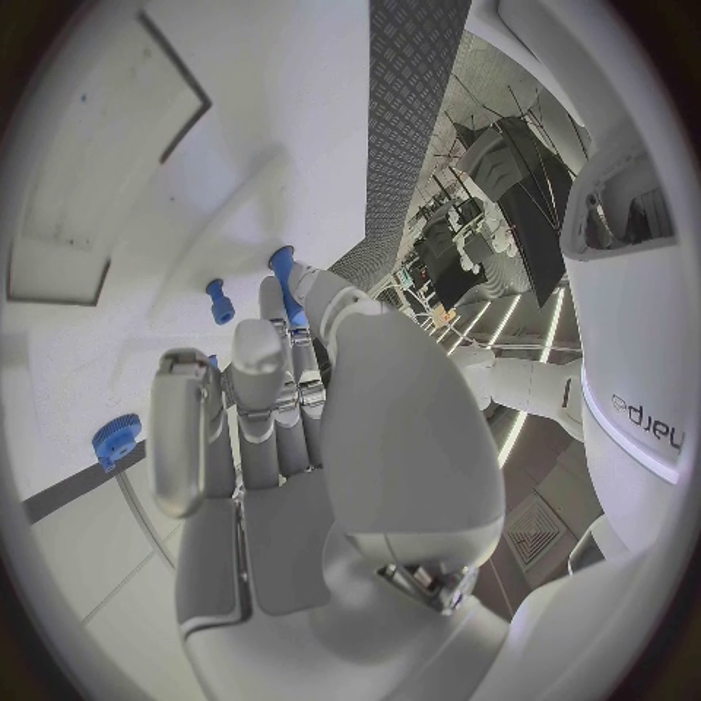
Work out whether point <374, 158> or point <186, 244> is the more distant one.
Point <374, 158>
Now determine: point <402, 194> or point <298, 173>, which is farther from the camera?
Point <402, 194>
Let me know the depth of point <389, 205>. No need to be exact.
About 21 centimetres
Next, the distance between point <389, 205> and point <298, 173>. No need to be exact.
About 15 centimetres
the depth at point <349, 171>? No need to be exact.
About 12 centimetres
What's the distance between point <374, 158> and point <361, 279>? No need to be exact.
About 31 centimetres
How much distance separates the camera from point <361, 279>? No need to be exact.
About 44 centimetres
